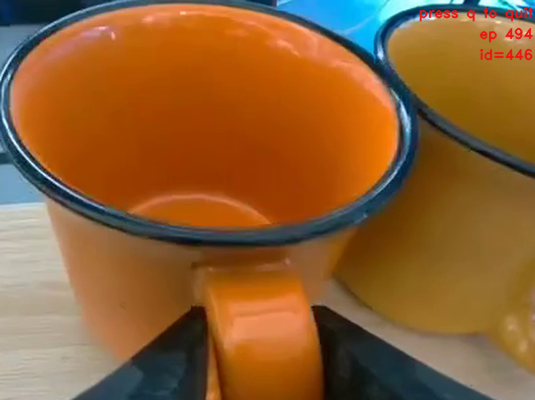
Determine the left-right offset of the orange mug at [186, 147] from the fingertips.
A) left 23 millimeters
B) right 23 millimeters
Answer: A)
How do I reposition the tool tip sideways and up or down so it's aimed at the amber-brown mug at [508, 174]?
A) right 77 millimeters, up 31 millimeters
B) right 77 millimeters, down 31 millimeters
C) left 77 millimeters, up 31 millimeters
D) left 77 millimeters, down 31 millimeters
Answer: A)
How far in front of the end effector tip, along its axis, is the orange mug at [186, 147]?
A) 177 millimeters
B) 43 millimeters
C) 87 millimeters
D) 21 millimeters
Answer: C)
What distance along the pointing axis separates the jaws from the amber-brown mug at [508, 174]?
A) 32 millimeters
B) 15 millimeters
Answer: A)
